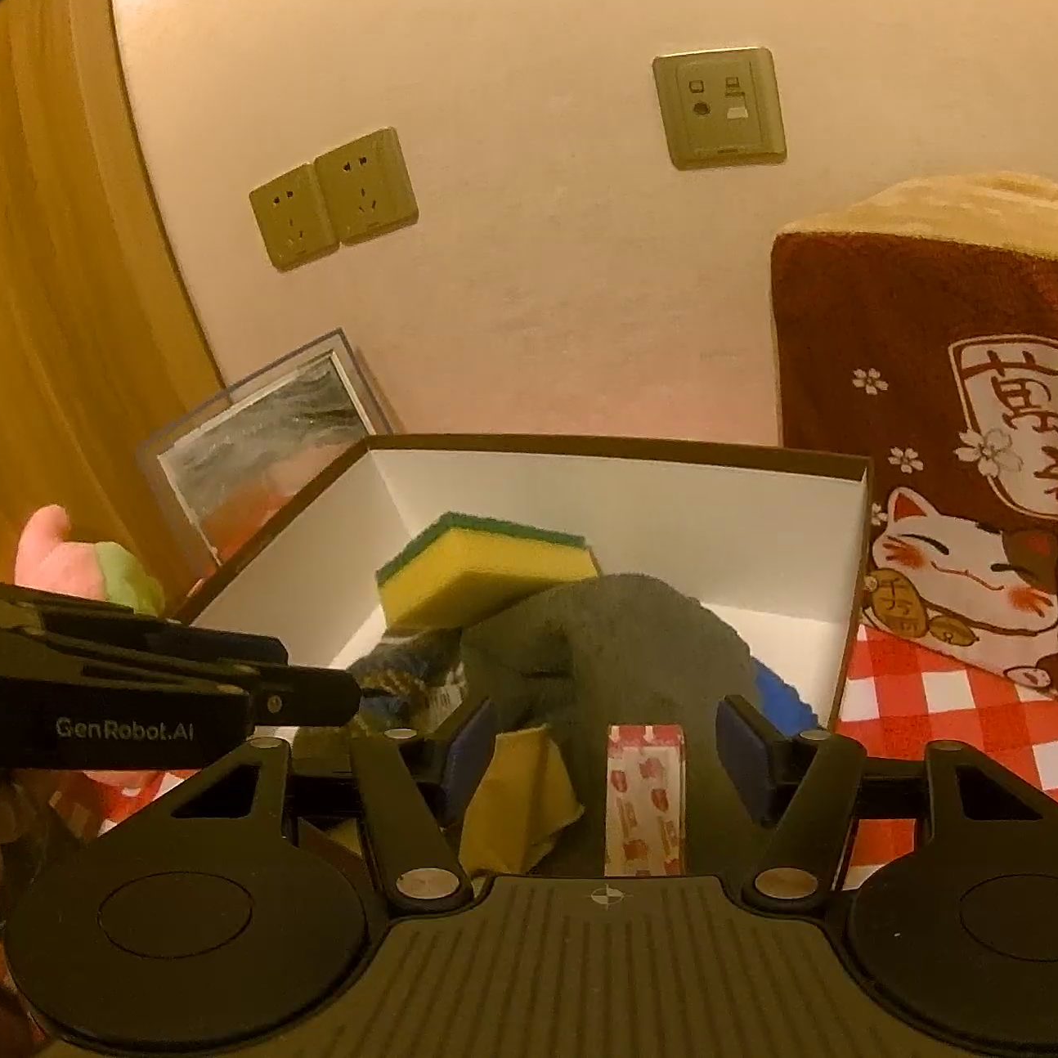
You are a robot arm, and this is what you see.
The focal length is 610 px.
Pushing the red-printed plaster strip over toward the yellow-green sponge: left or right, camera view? Left.
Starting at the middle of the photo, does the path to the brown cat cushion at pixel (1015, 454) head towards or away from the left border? Away from.
